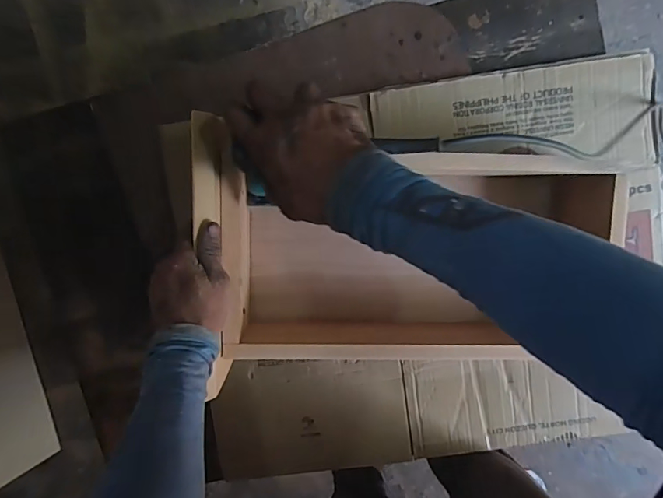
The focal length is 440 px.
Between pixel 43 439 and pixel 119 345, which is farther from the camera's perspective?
pixel 43 439

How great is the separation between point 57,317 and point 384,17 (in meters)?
0.700

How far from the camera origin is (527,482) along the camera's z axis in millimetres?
621

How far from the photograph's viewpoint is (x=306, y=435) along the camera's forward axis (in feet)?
2.343

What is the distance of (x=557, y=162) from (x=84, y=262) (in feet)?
2.317

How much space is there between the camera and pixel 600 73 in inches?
25.03

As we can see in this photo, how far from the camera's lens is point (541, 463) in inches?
47.47

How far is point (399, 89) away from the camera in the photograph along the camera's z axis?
64.9 cm

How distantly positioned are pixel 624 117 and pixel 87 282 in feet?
2.812

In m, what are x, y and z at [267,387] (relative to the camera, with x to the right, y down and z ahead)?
(-0.104, 0.225, 0.715)

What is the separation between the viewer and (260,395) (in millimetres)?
718

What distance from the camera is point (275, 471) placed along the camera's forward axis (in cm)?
72.7

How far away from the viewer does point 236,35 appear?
107.5 cm

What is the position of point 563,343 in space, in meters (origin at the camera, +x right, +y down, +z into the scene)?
(0.136, 0.055, 0.258)

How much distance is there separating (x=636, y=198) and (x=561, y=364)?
0.538 meters

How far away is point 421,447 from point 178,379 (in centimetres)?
46.7

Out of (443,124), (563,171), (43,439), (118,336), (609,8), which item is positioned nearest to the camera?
(563,171)

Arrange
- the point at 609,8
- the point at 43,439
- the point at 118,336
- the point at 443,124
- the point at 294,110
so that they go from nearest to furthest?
the point at 294,110 → the point at 443,124 → the point at 118,336 → the point at 609,8 → the point at 43,439

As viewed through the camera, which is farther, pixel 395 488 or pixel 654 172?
pixel 395 488

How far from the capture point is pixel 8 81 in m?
1.089

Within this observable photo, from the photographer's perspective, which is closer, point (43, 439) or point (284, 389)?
point (284, 389)

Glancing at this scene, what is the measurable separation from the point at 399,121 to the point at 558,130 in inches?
9.25

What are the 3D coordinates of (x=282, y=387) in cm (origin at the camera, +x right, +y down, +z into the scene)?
(-7.9, 22.3, 70.8)
